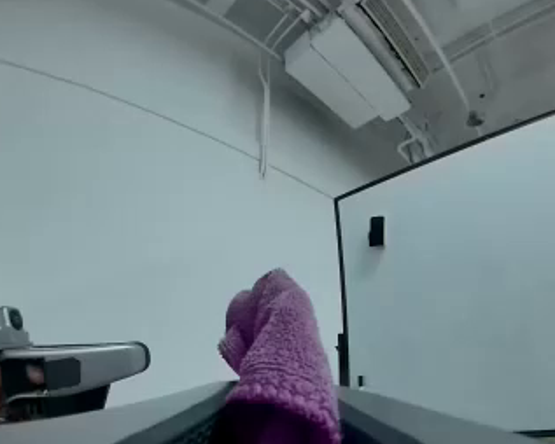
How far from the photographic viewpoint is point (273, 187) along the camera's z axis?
5.174 feet

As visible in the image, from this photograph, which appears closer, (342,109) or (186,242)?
(186,242)

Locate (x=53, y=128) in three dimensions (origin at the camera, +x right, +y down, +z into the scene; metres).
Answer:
(-0.887, -0.399, 0.859)

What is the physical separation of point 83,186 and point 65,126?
285 mm

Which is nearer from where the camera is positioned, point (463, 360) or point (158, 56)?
point (463, 360)

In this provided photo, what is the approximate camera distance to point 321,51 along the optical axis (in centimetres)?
163.5

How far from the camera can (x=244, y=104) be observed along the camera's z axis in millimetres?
1672

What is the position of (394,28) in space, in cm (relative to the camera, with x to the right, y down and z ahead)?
(76.5, -130.6, 150.5)

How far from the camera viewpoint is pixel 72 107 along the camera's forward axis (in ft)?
3.072

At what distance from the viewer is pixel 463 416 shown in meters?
0.527

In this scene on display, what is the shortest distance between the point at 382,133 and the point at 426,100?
2.070ft

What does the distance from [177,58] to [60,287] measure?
1390 millimetres

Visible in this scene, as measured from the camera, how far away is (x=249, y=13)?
1.821 m

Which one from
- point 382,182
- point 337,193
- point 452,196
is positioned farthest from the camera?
point 337,193

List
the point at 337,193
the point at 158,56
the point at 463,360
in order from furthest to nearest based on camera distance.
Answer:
the point at 337,193
the point at 158,56
the point at 463,360

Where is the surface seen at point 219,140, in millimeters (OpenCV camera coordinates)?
(-313, -449, 1422)

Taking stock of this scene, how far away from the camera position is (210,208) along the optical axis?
1.239 m

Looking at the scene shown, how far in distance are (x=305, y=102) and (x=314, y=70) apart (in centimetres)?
50.8

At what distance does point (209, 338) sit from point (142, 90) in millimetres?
1228

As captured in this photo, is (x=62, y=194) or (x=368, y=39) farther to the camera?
(x=368, y=39)

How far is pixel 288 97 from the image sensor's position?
2106 millimetres

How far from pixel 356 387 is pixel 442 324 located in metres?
0.373

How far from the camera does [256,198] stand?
1.454 metres
